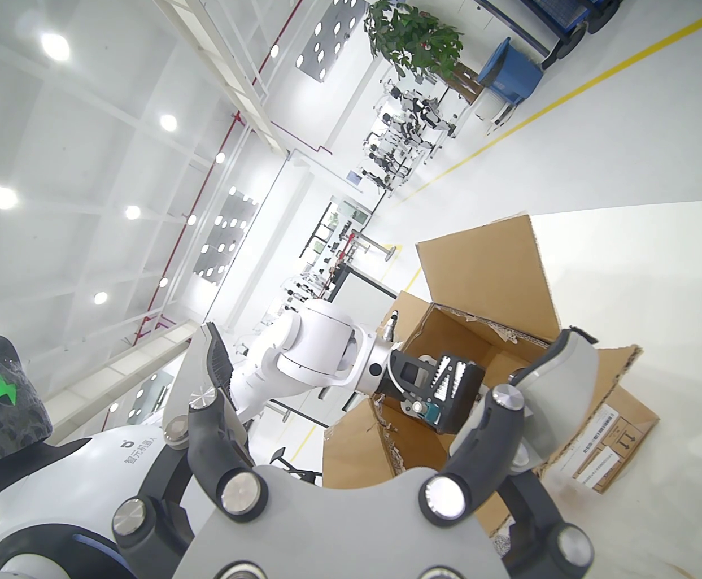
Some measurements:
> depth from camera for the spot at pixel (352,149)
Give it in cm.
~472.3 centimetres
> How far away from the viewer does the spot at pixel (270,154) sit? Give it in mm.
~4761 millimetres
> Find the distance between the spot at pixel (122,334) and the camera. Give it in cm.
~418.2 centimetres
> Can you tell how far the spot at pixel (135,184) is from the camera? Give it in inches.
~123.7 inches
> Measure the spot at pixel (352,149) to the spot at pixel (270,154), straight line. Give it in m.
~1.461 metres
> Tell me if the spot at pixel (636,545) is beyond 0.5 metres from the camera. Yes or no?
No
